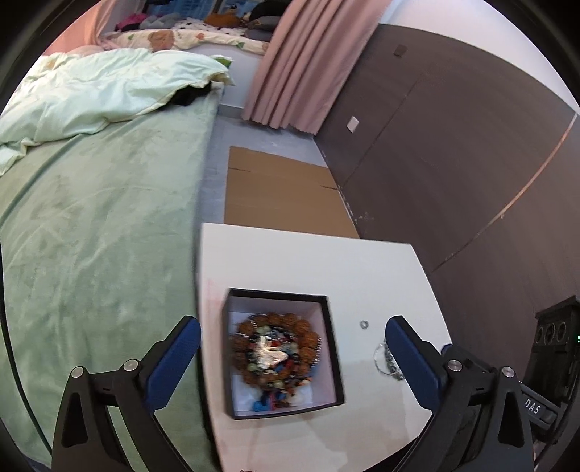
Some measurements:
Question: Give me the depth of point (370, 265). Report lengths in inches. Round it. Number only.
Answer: 15

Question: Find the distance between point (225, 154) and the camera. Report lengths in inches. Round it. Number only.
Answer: 45

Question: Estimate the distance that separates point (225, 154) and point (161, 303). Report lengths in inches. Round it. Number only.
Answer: 45

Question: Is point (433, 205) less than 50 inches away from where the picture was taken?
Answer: yes

